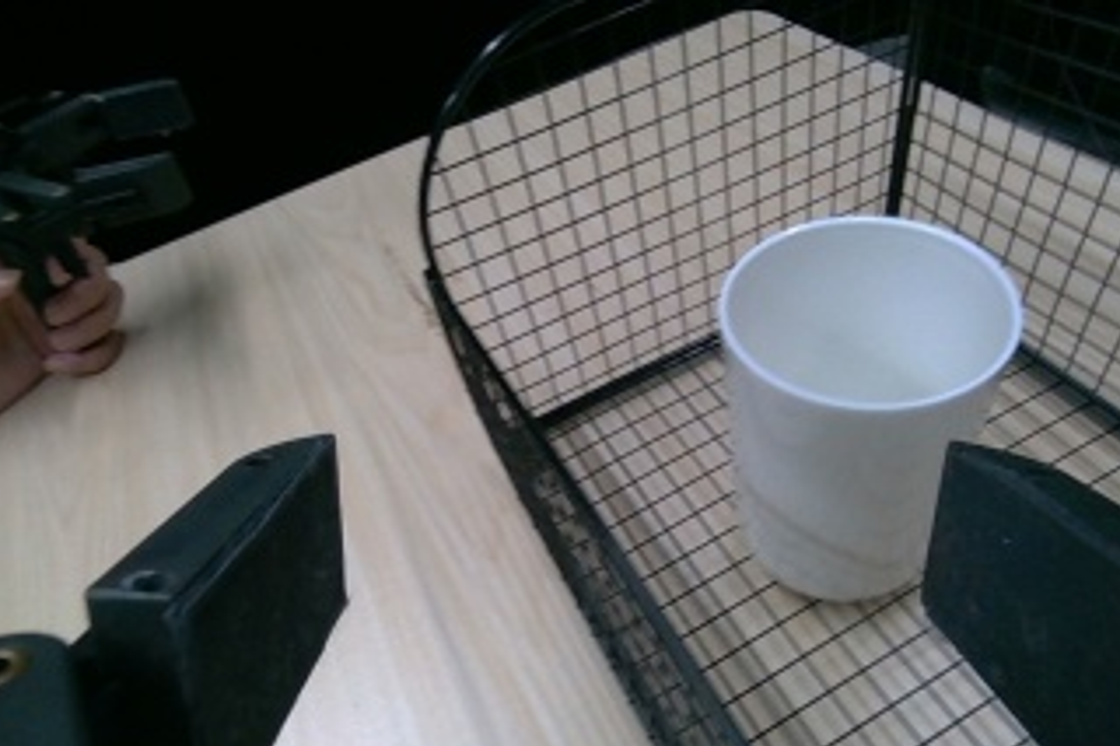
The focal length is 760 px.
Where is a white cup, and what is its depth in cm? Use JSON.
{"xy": [873, 313], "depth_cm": 23.5}
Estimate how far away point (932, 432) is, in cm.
18.6
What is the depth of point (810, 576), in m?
0.246
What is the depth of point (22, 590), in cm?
32.9
